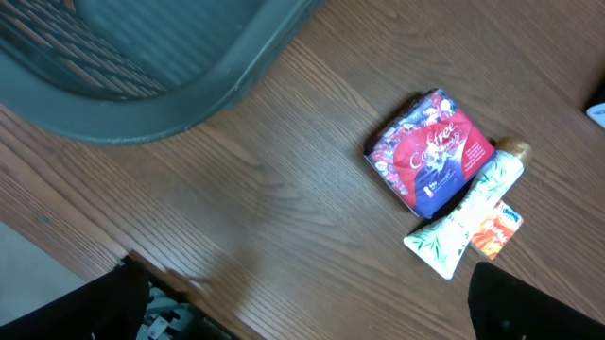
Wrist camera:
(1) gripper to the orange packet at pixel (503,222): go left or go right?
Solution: right
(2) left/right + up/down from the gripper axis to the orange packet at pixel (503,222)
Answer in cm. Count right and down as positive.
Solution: [27.8, 18.0]
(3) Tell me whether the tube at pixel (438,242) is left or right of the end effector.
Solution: right
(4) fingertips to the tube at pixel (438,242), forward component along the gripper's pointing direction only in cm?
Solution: 25.0
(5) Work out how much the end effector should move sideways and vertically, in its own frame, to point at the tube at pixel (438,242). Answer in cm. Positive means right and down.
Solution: [17.6, 19.0]
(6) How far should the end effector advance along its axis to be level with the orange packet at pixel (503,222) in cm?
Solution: 28.0
